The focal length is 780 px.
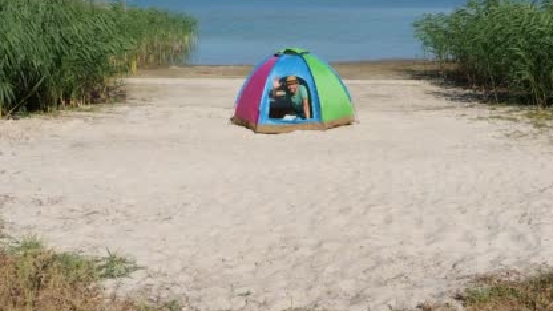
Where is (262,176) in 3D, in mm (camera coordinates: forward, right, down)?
(8877, -157, 232)

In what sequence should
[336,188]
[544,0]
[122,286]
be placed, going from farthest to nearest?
1. [544,0]
2. [336,188]
3. [122,286]

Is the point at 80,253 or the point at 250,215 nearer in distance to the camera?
the point at 80,253

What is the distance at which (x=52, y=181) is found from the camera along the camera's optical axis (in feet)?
28.1

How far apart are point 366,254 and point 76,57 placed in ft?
26.2

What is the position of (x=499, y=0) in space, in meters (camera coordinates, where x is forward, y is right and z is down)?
(16.90, 4.86, -3.38)

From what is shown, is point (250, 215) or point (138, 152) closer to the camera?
point (250, 215)

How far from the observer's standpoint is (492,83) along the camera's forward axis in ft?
48.5

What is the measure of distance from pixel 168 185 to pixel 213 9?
5106 cm

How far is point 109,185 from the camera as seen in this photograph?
27.8ft

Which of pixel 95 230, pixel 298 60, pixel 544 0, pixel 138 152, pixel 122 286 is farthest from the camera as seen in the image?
pixel 544 0

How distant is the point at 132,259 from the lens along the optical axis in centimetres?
606

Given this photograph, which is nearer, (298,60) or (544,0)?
(298,60)

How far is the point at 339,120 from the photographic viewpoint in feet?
38.7

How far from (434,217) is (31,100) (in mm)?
7960

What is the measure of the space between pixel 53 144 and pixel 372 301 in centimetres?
659

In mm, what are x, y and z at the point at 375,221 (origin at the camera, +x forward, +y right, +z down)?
(7043, 891, 592)

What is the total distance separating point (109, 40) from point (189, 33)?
1315 cm

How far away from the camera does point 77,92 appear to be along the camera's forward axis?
13.5 m

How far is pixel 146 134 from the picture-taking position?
1145 centimetres

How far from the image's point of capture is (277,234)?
22.1 ft

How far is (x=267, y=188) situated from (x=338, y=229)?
163 centimetres

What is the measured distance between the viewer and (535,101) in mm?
13609
